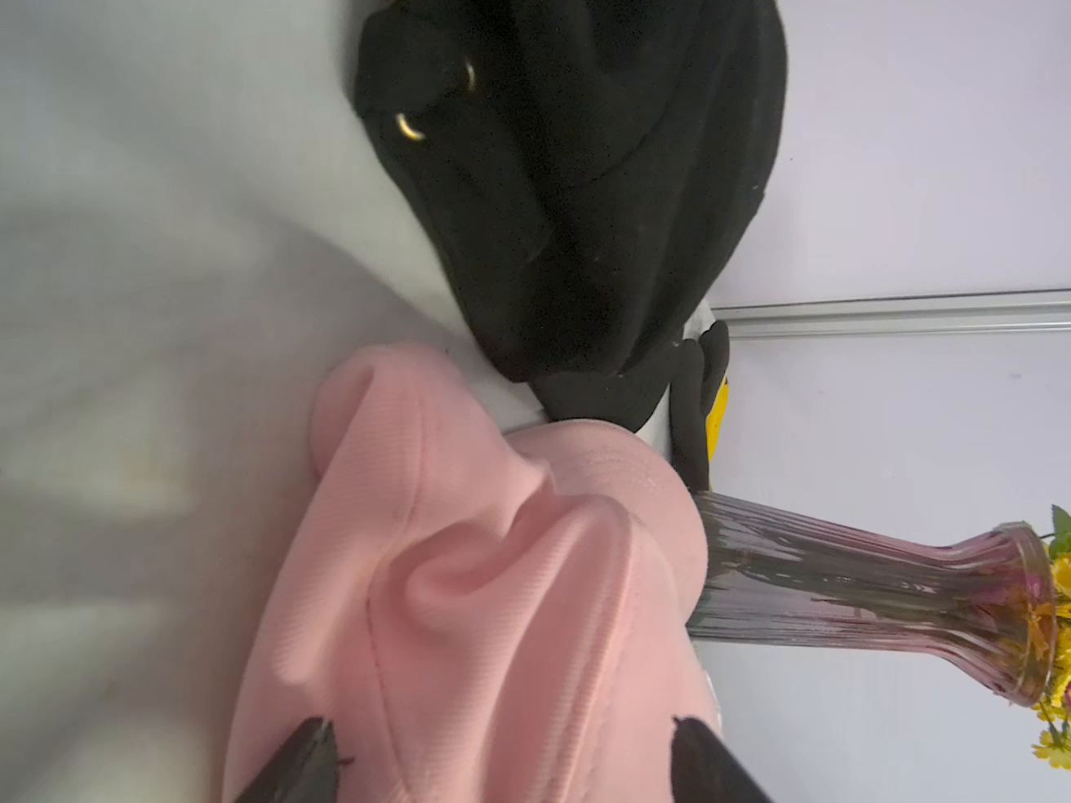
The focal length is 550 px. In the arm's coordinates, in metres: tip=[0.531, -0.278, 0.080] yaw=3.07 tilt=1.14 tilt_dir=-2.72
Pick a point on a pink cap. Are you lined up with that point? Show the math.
Pink cap: at (482, 603)
Going straight down, the gripper lands at: (472, 738)
Error right in the image ≈ 0.009 m
Error up in the image ≈ 0.021 m
Image right, in the arm's axes = (cos(yaw), sin(yaw)) = (cos(3.07), sin(3.07)) = (-0.997, 0.072)
Image up, in the arm's axes = (-sin(yaw), cos(yaw)) = (-0.072, -0.997)
Move = error right × image right + error up × image up = 0.009 × (-0.997, 0.072) + 0.021 × (-0.072, -0.997) = (-0.010, -0.020) m
Goal = tip + move = (0.531, -0.278) + (-0.010, -0.020) = (0.521, -0.298) m
Length of the move = √((-0.010)² + (-0.020)²) = 0.022 m
Lined up (within 0.02 m)? 0.022 ≥ 0.02, so no
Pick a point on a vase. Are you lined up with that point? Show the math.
Vase: at (808, 583)
Going straight down, the gripper lands at: (472, 738)
Error right in the image ≈ 0.317 m
Error up in the image ≈ -0.043 m (as if seen from straight overhead; perspective puts the point's pixel above the landing spot)
Image right, in the arm's axes = (cos(yaw), sin(yaw)) = (cos(3.07), sin(3.07)) = (-0.997, 0.072)
Image up, in the arm's axes = (-sin(yaw), cos(yaw)) = (-0.072, -0.997)
Move = error right × image right + error up × image up = 0.317 × (-0.997, 0.072) + (-0.043) × (-0.072, -0.997) = (-0.313, 0.066) m
Goal = tip + move = (0.531, -0.278) + (-0.313, 0.066) = (0.218, -0.212) m
Length of the move = √((-0.313)² + 0.066²) = 0.320 m
Lined up (within 0.02 m)? 0.320 ≥ 0.02, so no
